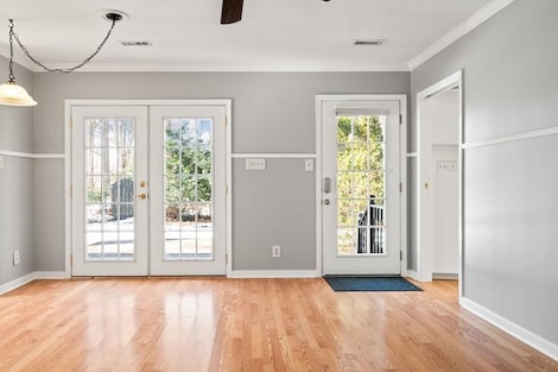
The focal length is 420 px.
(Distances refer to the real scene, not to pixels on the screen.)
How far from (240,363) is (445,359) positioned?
126cm

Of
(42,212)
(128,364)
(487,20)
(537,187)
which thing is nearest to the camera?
(128,364)

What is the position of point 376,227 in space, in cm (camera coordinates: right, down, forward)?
(114, 49, 505)

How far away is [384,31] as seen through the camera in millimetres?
3975

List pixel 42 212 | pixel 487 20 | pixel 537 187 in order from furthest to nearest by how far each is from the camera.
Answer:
pixel 42 212 > pixel 487 20 > pixel 537 187

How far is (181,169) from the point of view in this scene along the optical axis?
191 inches

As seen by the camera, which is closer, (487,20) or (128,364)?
(128,364)

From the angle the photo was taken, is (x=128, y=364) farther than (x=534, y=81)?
No

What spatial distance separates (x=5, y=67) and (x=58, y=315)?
8.56ft

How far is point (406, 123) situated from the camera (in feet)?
16.6

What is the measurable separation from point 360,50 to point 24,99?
3237 mm

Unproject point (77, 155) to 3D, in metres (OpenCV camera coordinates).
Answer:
(-2.34, -0.36, 4.75)

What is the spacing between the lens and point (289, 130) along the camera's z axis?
16.2ft

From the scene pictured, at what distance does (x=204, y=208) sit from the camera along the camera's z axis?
486 cm

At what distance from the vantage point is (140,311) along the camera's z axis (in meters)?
3.46

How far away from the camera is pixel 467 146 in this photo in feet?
12.3

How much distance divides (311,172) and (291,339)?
2.38 meters

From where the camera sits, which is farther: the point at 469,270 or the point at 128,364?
the point at 469,270

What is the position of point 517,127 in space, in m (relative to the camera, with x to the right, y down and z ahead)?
(1.66, -0.41, 3.10)

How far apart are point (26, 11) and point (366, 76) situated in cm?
352

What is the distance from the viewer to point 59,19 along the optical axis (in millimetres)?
3465

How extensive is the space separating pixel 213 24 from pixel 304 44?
1009 millimetres

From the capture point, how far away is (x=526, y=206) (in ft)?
9.78
